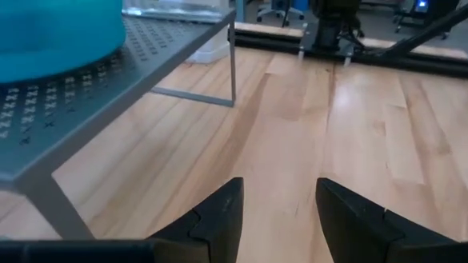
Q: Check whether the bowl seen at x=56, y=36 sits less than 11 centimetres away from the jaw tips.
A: No
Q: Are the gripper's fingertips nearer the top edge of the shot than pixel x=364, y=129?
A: No
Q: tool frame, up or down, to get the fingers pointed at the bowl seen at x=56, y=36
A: Up
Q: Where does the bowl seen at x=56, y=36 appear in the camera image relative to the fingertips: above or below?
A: Above
